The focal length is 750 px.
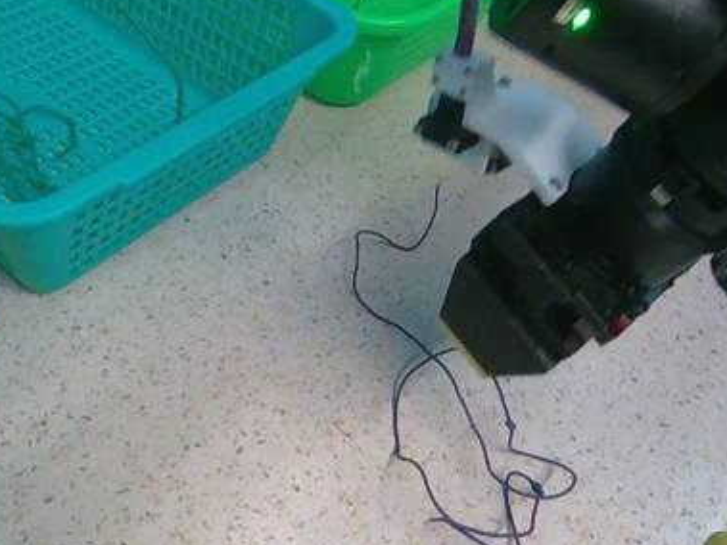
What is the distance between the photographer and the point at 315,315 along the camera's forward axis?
43.5 centimetres

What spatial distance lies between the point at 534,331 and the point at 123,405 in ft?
0.68

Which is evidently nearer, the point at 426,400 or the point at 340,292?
the point at 426,400

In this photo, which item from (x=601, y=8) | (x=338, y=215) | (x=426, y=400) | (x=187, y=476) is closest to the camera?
(x=601, y=8)

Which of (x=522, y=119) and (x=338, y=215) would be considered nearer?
(x=522, y=119)

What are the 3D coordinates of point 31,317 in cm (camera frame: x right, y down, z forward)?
(-18.0, 2.4, 39.3)

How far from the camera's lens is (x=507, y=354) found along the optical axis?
326 millimetres

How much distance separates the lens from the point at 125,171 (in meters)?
0.33

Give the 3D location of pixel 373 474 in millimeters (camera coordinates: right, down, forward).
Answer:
(5, 103, 378)

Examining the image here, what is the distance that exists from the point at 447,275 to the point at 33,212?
0.26 m

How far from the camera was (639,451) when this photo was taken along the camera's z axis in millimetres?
421

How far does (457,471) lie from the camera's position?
38.9 cm

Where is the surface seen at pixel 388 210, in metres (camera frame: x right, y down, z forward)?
(0.016, -0.042, 0.505)

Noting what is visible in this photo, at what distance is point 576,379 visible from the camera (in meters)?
0.45

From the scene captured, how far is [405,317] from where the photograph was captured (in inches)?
17.65

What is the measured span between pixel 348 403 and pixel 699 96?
0.758 ft

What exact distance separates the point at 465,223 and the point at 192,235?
183mm

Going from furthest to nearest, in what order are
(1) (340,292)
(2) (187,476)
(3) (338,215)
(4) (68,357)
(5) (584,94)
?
1. (5) (584,94)
2. (3) (338,215)
3. (1) (340,292)
4. (4) (68,357)
5. (2) (187,476)

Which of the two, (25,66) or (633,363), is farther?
(25,66)

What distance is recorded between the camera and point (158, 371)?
38.9 cm

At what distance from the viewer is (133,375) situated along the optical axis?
0.39 meters

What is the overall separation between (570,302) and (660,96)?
0.283 feet

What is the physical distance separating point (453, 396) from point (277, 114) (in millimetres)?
199
